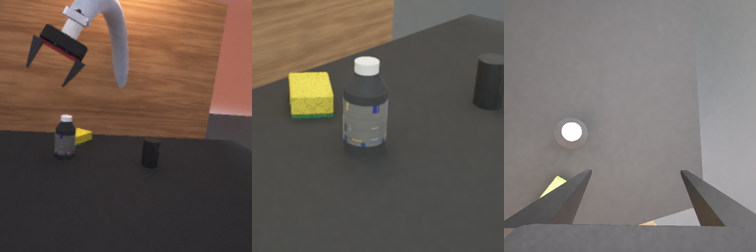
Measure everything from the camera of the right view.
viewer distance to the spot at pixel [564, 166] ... 33.3 cm
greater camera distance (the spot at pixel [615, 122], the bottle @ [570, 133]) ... the spot at pixel [615, 122]
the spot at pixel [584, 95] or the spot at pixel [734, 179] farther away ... the spot at pixel [734, 179]
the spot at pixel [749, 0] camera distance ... 192.0 cm
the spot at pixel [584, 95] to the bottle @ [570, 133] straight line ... 16.2 cm
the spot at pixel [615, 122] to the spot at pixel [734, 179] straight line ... 171.5 cm
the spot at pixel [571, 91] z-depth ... 36.1 cm
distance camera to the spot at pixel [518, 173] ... 29.9 cm
